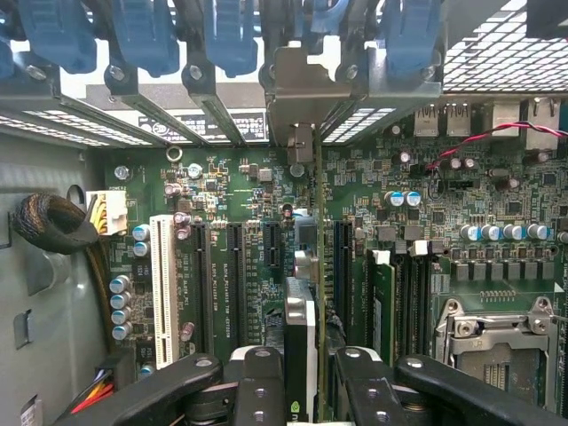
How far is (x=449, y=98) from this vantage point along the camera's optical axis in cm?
17.3

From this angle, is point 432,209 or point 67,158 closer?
point 67,158

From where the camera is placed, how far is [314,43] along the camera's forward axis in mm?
89

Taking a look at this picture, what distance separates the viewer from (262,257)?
0.672 ft

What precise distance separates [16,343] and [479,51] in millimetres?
206

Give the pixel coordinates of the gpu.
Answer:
[301, 327]

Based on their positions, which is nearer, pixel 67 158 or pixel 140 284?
pixel 67 158

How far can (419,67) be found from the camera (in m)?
0.09

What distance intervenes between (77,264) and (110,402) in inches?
4.96

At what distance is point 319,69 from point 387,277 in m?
0.12

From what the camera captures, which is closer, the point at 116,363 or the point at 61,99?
the point at 61,99

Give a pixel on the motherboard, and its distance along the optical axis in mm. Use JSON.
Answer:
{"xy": [240, 186], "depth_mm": 201}

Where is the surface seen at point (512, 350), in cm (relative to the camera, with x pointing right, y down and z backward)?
(14.0, 8.1, -21.0)

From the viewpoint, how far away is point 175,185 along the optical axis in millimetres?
198

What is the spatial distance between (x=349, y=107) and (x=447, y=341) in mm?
163

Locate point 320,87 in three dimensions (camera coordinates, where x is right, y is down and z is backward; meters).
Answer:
(0.010, -0.035, -0.094)

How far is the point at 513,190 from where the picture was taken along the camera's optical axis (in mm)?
204

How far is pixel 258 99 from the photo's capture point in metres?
0.20

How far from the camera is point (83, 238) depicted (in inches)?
6.13
